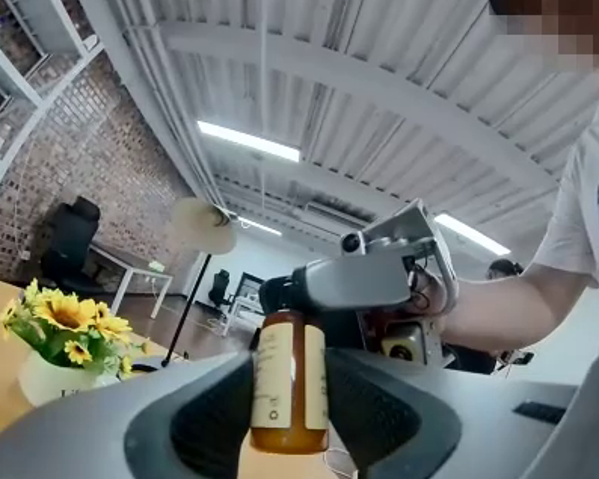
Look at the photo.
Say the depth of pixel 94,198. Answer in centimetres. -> Its depth is about 200.9 centimetres.
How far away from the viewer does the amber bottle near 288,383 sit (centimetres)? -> About 8.6 centimetres.
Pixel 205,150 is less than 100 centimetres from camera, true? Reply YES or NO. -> NO
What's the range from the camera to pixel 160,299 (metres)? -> It's 3.006 metres away.
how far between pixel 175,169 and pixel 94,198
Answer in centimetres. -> roughly 170.2 centimetres
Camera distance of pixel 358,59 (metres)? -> About 1.582 metres.
